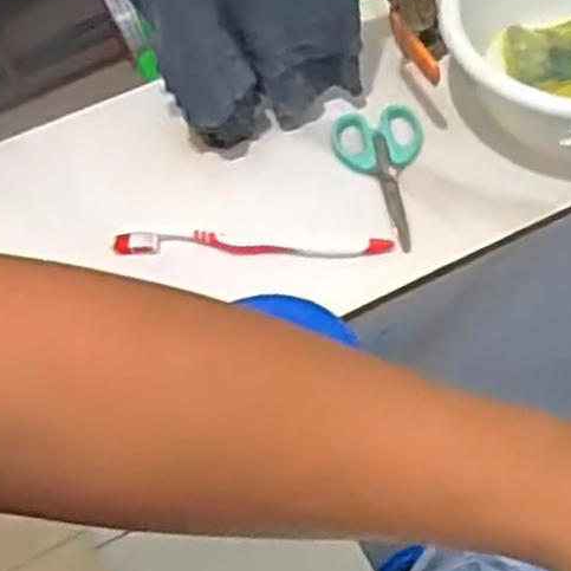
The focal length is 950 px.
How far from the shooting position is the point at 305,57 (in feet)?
2.12

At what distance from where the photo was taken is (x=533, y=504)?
12.93 inches

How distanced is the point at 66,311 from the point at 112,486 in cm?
5.8

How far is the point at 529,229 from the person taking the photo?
2.045 ft

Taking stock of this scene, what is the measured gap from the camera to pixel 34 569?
1459 mm

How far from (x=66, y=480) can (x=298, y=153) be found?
0.41m

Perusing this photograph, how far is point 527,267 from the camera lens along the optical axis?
2.127 ft

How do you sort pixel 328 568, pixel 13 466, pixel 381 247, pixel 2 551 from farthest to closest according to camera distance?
pixel 2 551, pixel 381 247, pixel 328 568, pixel 13 466

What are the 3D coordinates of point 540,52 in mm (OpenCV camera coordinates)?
(184, -168, 673)

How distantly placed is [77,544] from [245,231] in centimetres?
96.5

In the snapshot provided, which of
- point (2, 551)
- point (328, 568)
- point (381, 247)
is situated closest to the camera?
point (328, 568)

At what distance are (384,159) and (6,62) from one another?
1.57 meters

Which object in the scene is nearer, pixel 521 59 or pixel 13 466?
pixel 13 466

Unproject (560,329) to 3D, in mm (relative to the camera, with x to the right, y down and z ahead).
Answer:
(209, 33, 704)

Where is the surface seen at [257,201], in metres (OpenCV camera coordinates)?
(-0.019, -0.057, 0.656)

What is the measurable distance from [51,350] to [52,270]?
0.111ft

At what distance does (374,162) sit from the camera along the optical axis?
66.1cm

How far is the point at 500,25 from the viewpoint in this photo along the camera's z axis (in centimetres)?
69.4

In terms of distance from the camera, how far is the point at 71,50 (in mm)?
2033

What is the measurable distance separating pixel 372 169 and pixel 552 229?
13.1cm

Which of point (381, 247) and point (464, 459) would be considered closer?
point (464, 459)

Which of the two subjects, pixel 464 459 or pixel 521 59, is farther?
pixel 521 59

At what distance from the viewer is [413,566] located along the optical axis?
2.784ft
